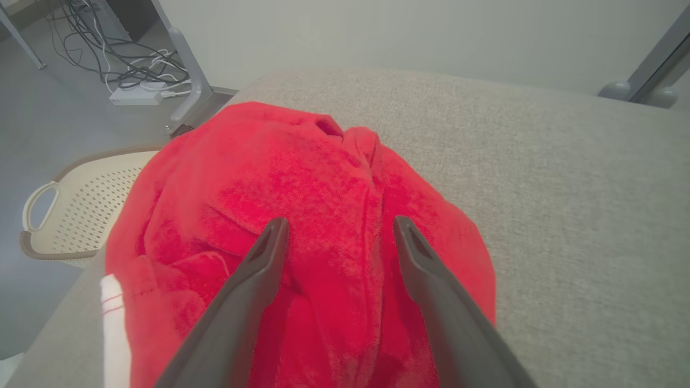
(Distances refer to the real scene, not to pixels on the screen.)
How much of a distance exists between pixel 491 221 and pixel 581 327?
0.065 metres

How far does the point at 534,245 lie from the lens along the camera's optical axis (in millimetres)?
142

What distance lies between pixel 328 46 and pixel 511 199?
1.674 feet

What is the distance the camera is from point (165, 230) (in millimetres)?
140

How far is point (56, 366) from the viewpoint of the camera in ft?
0.475

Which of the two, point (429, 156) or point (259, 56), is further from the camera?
point (259, 56)

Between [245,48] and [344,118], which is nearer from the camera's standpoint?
[344,118]

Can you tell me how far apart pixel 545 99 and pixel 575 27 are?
10.96 inches

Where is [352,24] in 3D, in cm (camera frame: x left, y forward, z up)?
(-1.4, 48.2, 33.3)

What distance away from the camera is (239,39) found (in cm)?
59.4

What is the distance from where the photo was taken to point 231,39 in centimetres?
60.2

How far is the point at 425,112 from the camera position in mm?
219

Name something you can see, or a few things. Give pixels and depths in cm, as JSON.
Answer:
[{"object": "pale perforated basket", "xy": [69, 215], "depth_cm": 53.6}]

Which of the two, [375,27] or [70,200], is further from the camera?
[70,200]

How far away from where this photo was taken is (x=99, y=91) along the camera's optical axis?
1001 mm

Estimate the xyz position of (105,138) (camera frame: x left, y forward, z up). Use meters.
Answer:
(0.793, 0.851, 0.221)

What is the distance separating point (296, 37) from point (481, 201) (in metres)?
0.546

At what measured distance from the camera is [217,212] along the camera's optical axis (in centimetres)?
12.3
